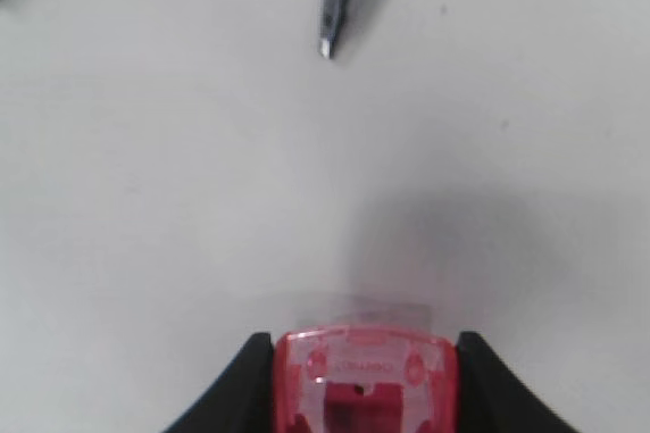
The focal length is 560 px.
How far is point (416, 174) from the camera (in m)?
0.129
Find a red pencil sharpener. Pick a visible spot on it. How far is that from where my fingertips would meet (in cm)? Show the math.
Where the fingertips would meet: at (360, 347), depth ≈ 12.1 cm
Red pencil sharpener: at (364, 416), depth ≈ 9.9 cm
Forward = object depth − fingertip depth = 9.9 − 12.1 = -2.2 cm
Right of the fingertips ≈ 0.1 cm
Down from the fingertips ≈ 0.8 cm
Straight-line distance = √(forward² + right² + down²) = √((-2.2)² + 0.1² + 0.8²) = 2.3 cm
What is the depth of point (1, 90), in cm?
12.9
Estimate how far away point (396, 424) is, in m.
0.100
